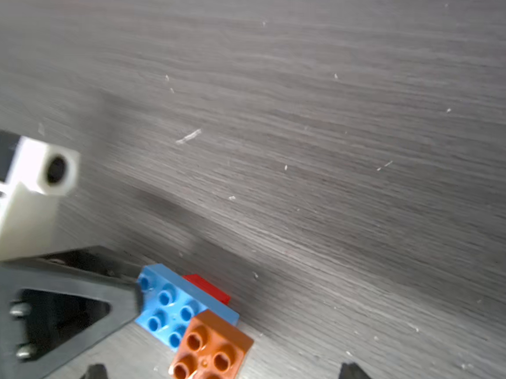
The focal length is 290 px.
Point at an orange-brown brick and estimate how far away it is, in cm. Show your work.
Pixel: (210, 360)
Edge pixels: (180, 344), (238, 373)
Size in pixels = √((238 - 180)² + (373 - 344)²) = 65 px
Physical size ≈ 3.1 cm
Distance = focal length × physical size / size in pixels = 290 × 3.1 / 65 = 13.8 cm
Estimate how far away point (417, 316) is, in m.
0.156
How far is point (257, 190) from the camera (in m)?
0.203
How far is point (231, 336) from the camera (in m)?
0.146
